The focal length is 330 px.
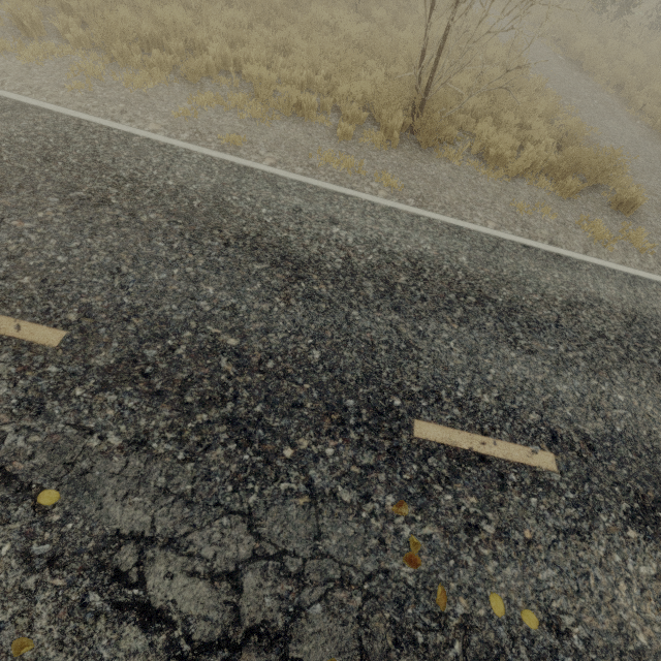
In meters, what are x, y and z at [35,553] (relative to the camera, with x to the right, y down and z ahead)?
(-2.08, 1.57, 2.33)

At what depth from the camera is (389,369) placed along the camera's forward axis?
360 cm

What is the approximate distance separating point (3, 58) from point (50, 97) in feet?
5.12

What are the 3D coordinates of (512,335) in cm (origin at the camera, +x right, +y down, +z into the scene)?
(231, 6, 419)

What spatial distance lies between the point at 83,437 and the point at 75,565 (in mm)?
909

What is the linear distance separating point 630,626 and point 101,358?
5130mm

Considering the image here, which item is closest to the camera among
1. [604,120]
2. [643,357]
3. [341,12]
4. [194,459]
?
[194,459]

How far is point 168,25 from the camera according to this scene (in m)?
6.69

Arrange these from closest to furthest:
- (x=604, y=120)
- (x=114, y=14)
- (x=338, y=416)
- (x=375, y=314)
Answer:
(x=338, y=416)
(x=375, y=314)
(x=114, y=14)
(x=604, y=120)

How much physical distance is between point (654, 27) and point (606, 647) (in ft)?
83.2

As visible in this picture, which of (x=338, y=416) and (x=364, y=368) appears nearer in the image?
(x=338, y=416)

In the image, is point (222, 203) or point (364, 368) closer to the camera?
point (364, 368)

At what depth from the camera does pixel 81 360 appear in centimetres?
305

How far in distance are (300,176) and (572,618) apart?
19.7ft

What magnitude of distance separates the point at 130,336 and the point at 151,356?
323 mm

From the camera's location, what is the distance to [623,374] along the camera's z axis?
13.7ft

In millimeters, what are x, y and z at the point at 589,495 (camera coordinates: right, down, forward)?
(2544, 1620, 3250)

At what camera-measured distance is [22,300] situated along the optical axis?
128 inches

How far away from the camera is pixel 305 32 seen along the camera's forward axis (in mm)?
8500

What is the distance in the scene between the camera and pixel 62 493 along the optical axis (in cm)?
253

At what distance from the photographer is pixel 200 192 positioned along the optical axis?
4602 mm

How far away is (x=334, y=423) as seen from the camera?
10.4ft

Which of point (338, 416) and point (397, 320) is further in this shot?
point (397, 320)
